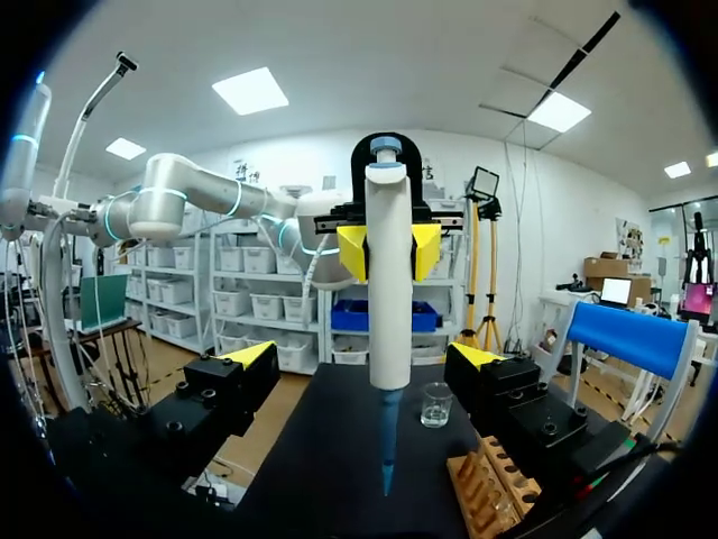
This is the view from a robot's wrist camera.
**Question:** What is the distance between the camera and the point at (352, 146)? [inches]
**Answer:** 95.7

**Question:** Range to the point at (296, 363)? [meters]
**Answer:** 1.870

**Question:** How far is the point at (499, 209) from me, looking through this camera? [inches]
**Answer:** 70.2

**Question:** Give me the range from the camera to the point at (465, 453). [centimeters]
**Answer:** 28.8

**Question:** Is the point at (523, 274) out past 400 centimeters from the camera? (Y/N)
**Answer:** N

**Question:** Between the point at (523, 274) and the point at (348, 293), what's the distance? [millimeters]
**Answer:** 2019

